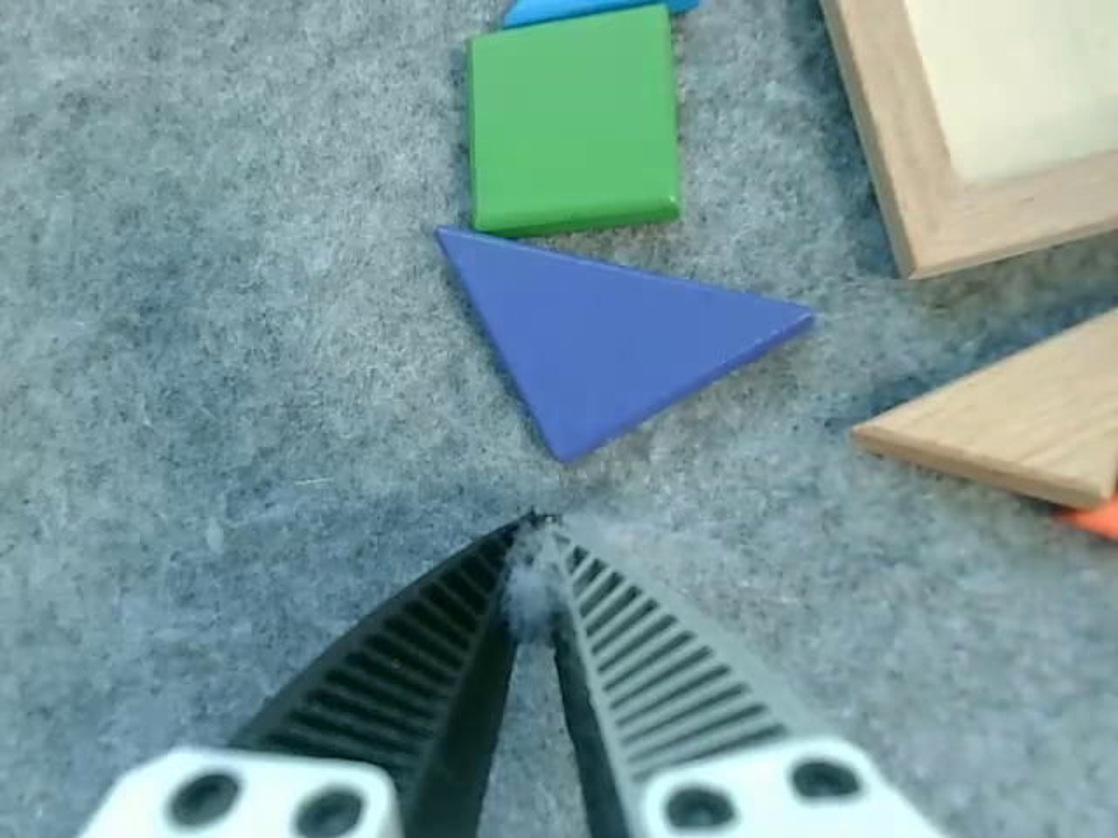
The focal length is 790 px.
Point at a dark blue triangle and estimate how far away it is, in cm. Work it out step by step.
Location: (614, 350)
Edges: (584, 454), (626, 269)
Apparent size = √((626 - 584)² + (454 - 269)²) = 190 px
Real size ≈ 3.1 cm
Distance from the camera = focal length · real size / apparent size = 790 · 3.1 / 190 = 12.9 cm
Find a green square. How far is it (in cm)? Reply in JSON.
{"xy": [573, 119], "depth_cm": 13.1}
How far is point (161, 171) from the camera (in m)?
0.155
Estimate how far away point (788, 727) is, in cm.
8.2
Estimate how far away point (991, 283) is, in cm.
12.4
